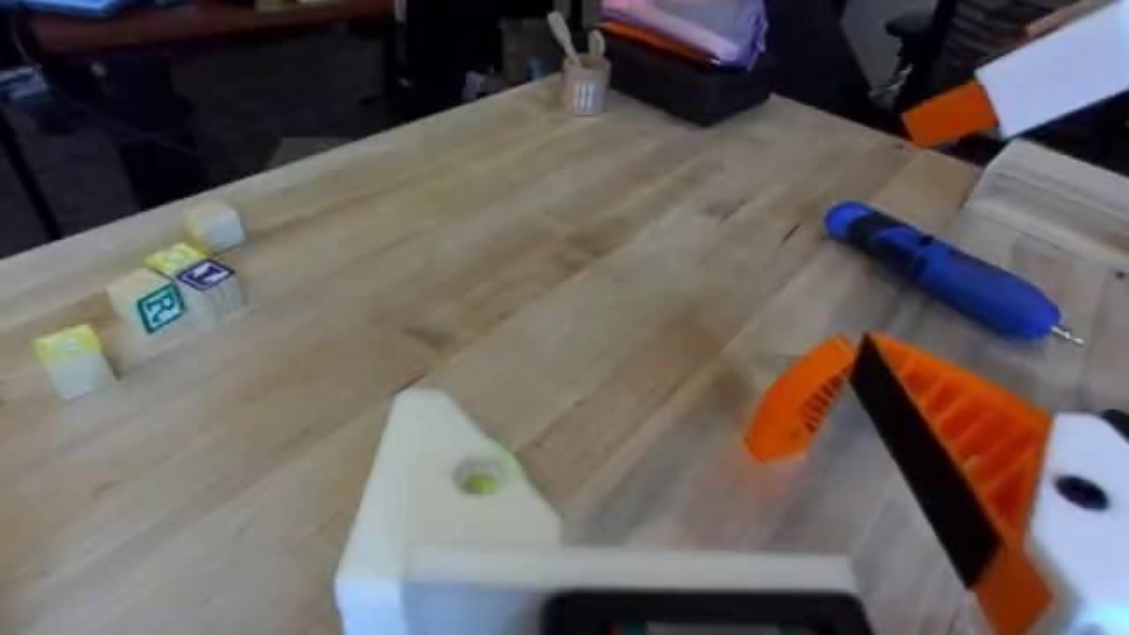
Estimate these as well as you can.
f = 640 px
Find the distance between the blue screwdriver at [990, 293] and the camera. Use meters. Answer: 0.518
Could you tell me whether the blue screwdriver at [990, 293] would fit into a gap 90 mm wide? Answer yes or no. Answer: yes
